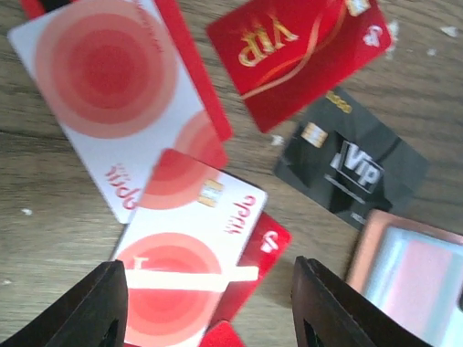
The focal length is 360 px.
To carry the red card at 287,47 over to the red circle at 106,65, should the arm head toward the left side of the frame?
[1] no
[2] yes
2
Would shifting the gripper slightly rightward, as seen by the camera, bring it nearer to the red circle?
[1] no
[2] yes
1
